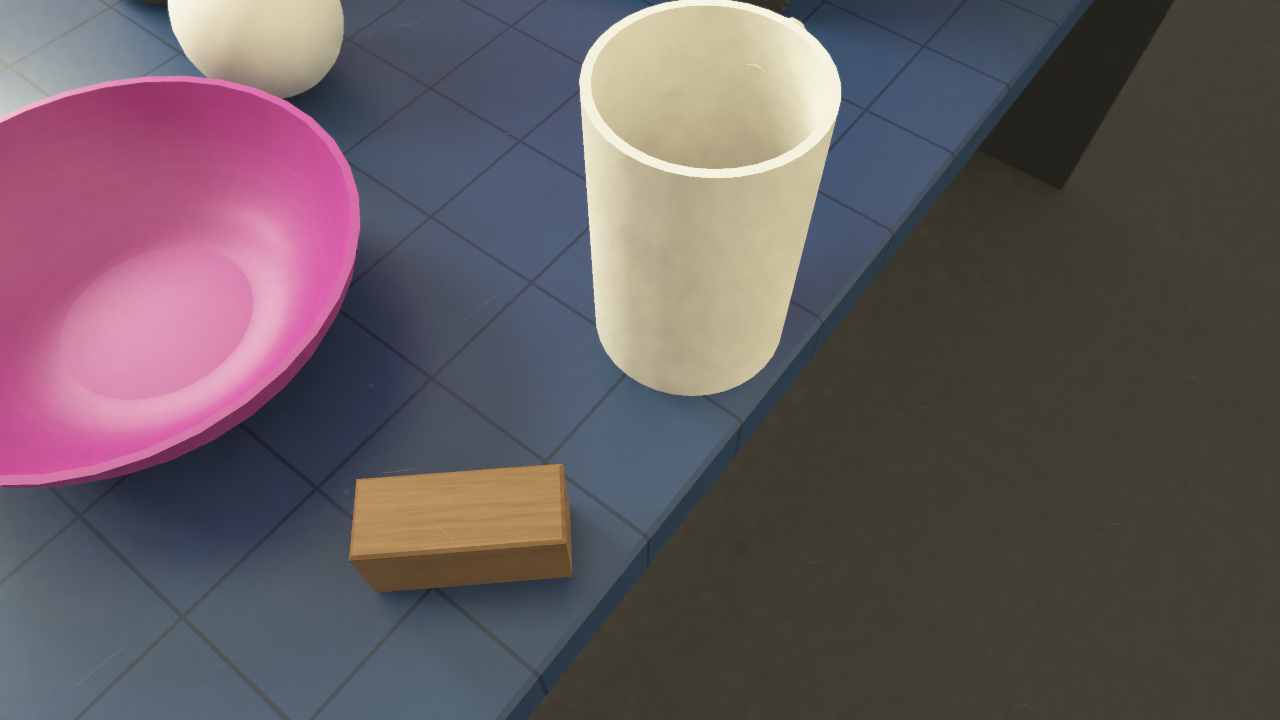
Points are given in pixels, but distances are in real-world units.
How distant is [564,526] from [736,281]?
8.6 centimetres

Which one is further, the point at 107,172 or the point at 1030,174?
the point at 1030,174

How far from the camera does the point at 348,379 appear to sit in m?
0.31

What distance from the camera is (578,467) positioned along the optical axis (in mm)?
294

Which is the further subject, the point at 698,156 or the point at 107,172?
the point at 107,172

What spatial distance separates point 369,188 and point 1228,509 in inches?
38.45

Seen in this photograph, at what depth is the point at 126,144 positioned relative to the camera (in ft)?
1.11

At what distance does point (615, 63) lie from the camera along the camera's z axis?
25.2cm

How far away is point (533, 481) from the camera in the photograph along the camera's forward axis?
25.7 cm

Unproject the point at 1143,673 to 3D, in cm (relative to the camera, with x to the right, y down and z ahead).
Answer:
(49.1, 30.6, 85.7)

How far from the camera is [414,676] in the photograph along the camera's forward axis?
0.26m

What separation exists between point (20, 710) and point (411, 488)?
0.13 metres

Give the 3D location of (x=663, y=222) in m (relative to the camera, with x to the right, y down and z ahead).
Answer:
(0.006, -0.037, 0.234)

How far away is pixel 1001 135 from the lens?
1187 mm

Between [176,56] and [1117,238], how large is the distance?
1.12 m

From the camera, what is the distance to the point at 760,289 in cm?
26.4

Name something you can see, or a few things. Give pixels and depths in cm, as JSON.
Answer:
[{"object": "block", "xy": [462, 528], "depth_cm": 25.0}, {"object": "bowl", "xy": [159, 269], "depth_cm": 33.3}]

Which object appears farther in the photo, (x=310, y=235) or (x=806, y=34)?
(x=310, y=235)
